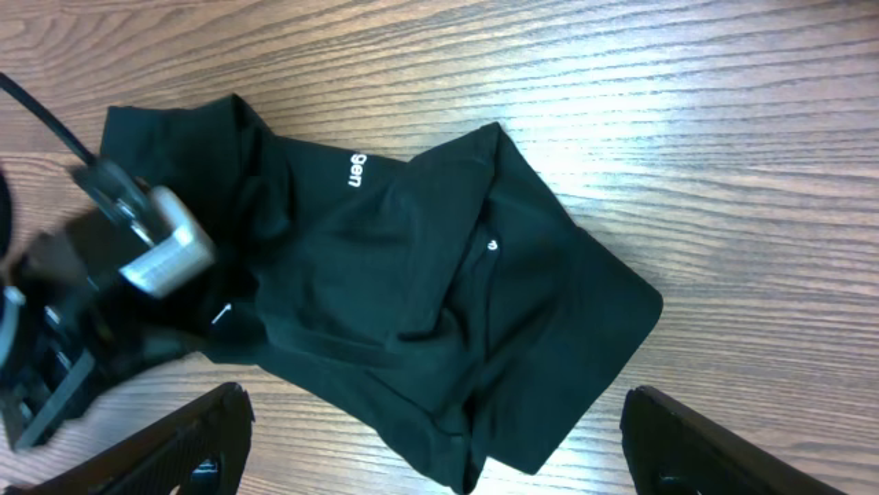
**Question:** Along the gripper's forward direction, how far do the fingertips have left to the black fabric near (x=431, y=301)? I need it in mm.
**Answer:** 174 millimetres.

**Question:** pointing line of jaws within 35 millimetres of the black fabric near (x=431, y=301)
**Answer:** No.

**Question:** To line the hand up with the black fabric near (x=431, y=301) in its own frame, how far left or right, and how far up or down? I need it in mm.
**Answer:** Left: 3 millimetres, down: 81 millimetres.

